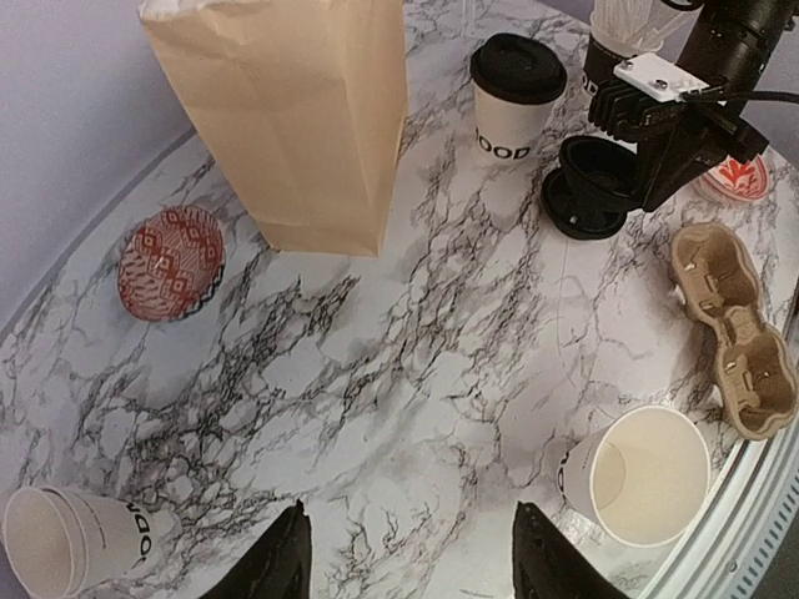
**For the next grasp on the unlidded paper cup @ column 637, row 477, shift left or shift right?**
right

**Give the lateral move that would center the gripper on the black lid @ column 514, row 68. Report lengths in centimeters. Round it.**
right by 9 cm

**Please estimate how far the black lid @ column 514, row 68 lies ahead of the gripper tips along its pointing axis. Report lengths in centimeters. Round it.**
about 31 cm

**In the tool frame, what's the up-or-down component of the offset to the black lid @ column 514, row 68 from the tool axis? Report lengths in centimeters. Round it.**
up by 14 cm

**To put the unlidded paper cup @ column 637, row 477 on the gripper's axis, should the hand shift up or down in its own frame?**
down

